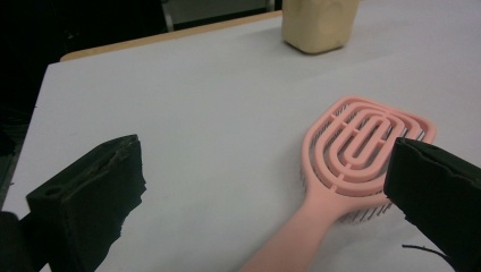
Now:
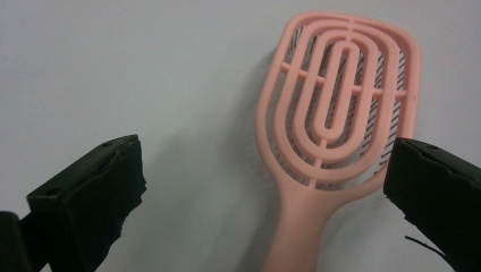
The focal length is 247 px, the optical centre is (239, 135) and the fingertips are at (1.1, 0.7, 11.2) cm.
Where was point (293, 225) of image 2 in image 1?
[307, 215]
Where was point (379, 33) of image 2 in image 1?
[408, 117]
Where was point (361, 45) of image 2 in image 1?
[392, 121]
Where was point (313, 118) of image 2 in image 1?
[344, 150]
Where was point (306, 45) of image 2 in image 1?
[350, 112]
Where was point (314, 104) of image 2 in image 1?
[347, 144]
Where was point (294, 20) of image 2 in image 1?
[345, 97]
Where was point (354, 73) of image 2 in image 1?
[382, 133]
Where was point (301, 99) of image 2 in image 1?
[338, 136]
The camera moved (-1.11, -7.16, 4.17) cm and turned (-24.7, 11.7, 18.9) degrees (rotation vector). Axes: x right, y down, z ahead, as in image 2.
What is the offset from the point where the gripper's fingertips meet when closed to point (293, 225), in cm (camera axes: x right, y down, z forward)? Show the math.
Match in image 1: (307, 215)
Lens distortion: small
Without the rotation = (307, 215) rotated by (24.7, -11.7, -18.9) degrees = (258, 90)
Parallax in y = 90 - 225 = -135 px
Pixels from centre = 90 - 135 = -45 px
Depth = (focal length · move down - pixels from centre · move ahead) / parallax = (247 · (-7.16) - (-45) · 4.17) / (-135) = (-1768.52 - (-187.65)) / (-135) = -1580.87 / (-135) = 11.7 cm
Right of the camera = (x - centre x) · depth / focal length = (293 - 239) · 11.7 / 247 = 2.6 cm
Down from the camera = (y - centre y) · depth / focal length = (225 - 135) · 11.7 / 247 = 4.3 cm
Offset = (right, down, depth) - fingertips = (2.6, 4.3, 11.7) - (1.1, 0.7, 11.2) = (1.5, 3.6, 0.5) cm
If I closed now, would that point be between the fingertips? no
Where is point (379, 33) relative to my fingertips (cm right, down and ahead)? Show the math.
Match in image 1: (408, 117)
Lens distortion: small
Without the rotation = (408, 117) rotated by (24.7, -11.7, -18.9) degrees = (331, -43)
Parallax in y = -43 - 33 = -76 px
Pixels from centre = -43 - 135 = -178 px
Depth = (focal length · move down - pixels from centre · move ahead) / parallax = (247 · (-7.16) - (-178) · 4.17) / (-76) = (-1768.52 - (-742.26)) / (-76) = -1026.26 / (-76) = 13.5 cm
Right of the camera = (x - centre x) · depth / focal length = (379 - 239) · 13.5 / 247 = 7.7 cm
Down from the camera = (y - centre y) · depth / focal length = (33 - 135) · 13.5 / 247 = -5.6 cm
Offset = (right, down, depth) - fingertips = (7.7, -5.6, 13.5) - (1.1, 0.7, 11.2) = (6.6, -6.3, 2.3) cm
If I closed now, would that point be between the fingertips? no
